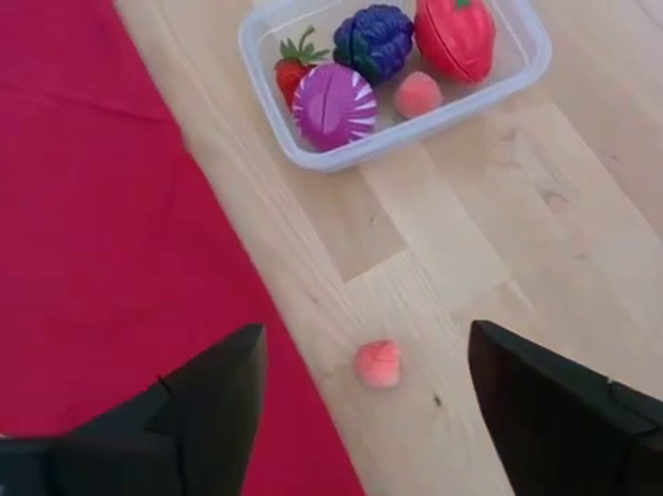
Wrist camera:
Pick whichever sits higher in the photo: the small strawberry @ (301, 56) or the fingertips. The small strawberry @ (301, 56).
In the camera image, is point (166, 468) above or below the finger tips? Below.
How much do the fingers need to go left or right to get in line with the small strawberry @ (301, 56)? Left: 2.5cm.
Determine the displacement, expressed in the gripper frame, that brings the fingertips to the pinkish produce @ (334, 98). Left: 0.3cm, up: 4.9cm, forward: 20.6cm.
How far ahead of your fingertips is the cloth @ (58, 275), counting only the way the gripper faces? 20.0cm.
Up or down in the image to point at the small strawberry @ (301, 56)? Up.
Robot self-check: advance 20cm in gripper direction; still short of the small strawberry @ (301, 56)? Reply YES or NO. YES.
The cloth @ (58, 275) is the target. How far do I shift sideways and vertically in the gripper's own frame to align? Left: 19.3cm, down: 6.6cm.
